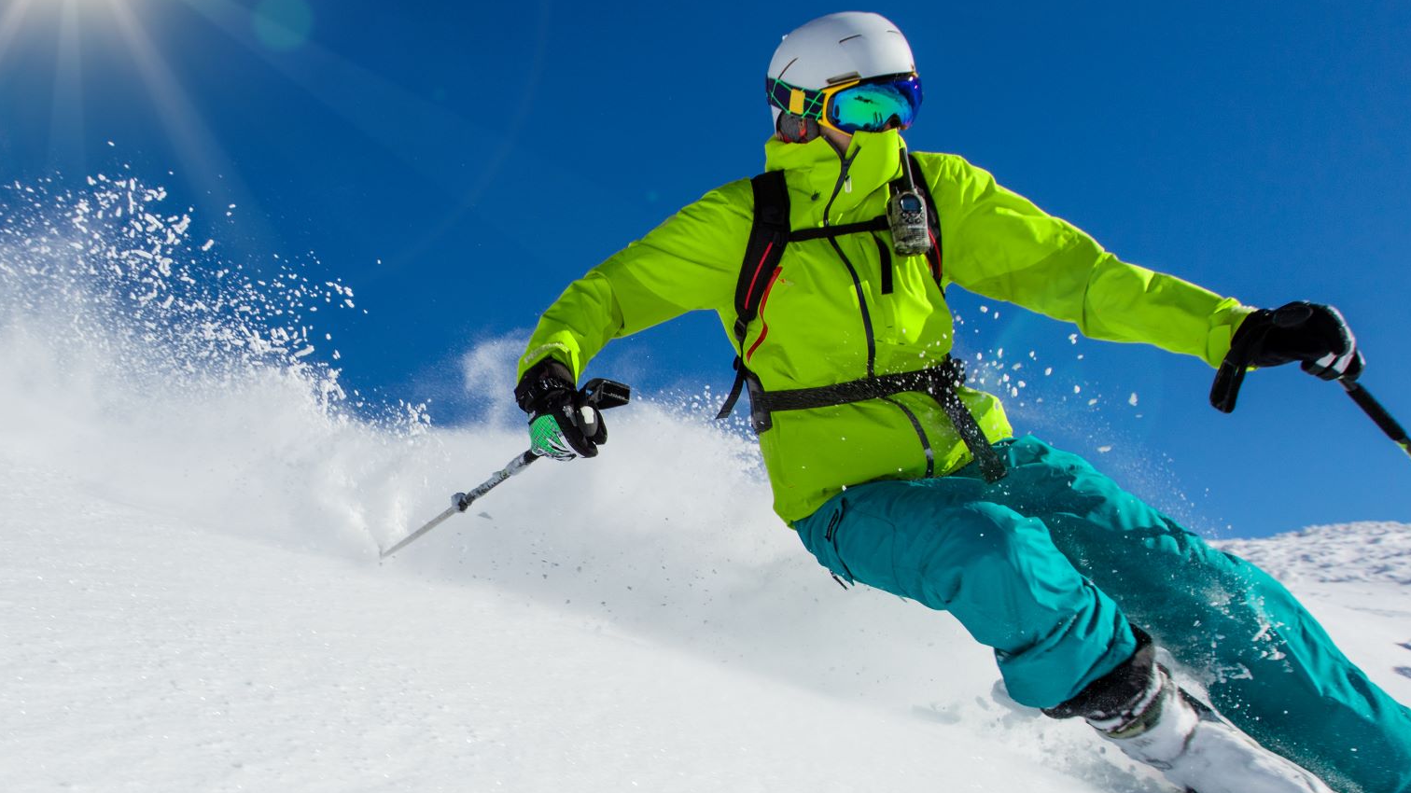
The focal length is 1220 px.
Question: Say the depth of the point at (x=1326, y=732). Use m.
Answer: 1.525 meters

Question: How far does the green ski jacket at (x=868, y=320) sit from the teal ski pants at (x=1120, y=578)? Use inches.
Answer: 19.7 inches

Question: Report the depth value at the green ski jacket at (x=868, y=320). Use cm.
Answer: 178.3 centimeters

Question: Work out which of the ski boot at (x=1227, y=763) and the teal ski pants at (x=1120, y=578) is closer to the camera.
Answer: the ski boot

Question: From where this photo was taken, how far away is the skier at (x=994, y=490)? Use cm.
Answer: 173.9 centimeters

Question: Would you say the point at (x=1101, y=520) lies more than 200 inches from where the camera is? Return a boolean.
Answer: false

